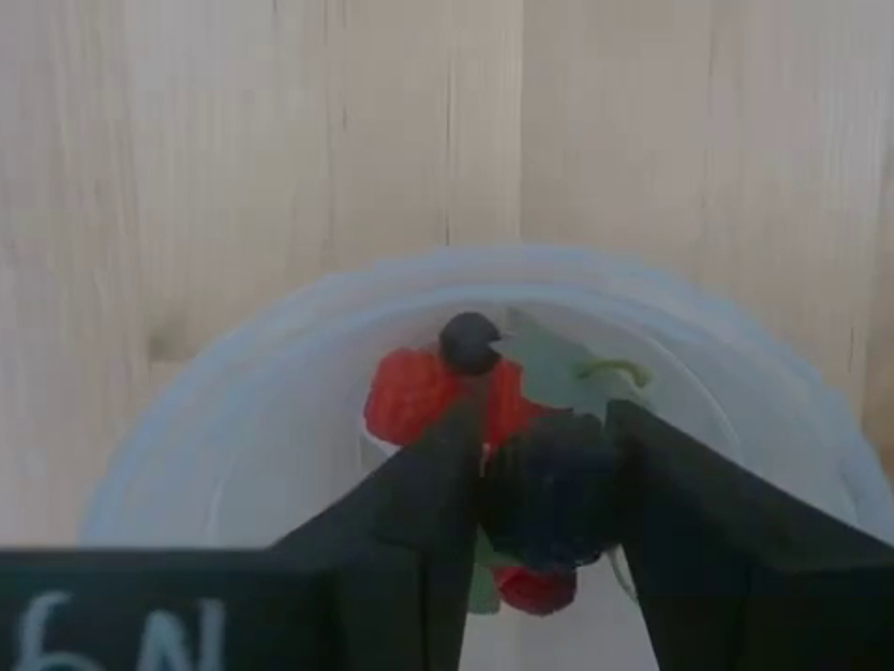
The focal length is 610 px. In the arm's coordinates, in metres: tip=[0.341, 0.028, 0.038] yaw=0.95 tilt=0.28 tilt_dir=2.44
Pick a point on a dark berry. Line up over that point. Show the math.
Dark berry: pixel (550, 498)
Going straight down, the gripper lands at: (552, 436)
Gap right in the picture ≈ -0.003 m
Gap up in the picture ≈ -0.005 m
Picture right, in the arm's axes = (cos(yaw), sin(yaw)) = (cos(0.95), sin(0.95)) = (0.582, 0.813)
Picture up, in the arm's axes = (-sin(yaw), cos(yaw)) = (-0.813, 0.582)
Move = gap right × picture right + gap up × picture up = -0.003 × (0.582, 0.813) + (-0.005) × (-0.813, 0.582) = (0.002, -0.005) m
New position = tip + move = (0.341, 0.028) + (0.002, -0.005) = (0.343, 0.023) m
Length of the move = √(0.002² + (-0.005)²) = 0.005 m
Already lined up (within 0.02 m)? 0.005 < 0.02, so yes
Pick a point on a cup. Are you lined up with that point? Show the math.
Cup: pixel (235, 438)
Going straight down, the gripper lands at: (552, 436)
Gap right in the picture ≈ -0.075 m
Gap up in the picture ≈ -0.013 m
Picture right, in the arm's axes = (cos(yaw), sin(yaw)) = (cos(0.95), sin(0.95)) = (0.582, 0.813)
Picture up, in the arm's axes = (-sin(yaw), cos(yaw)) = (-0.813, 0.582)
Move = gap right × picture right + gap up × picture up = -0.075 × (0.582, 0.813) + (-0.013) × (-0.813, 0.582) = (-0.033, -0.069) m
New position = tip + move = (0.341, 0.028) + (-0.033, -0.069) = (0.308, -0.041) m
Length of the move = √((-0.033)² + (-0.069)²) = 0.076 m
Lined up (within 0.02 m)? 0.076 ≥ 0.02, so no
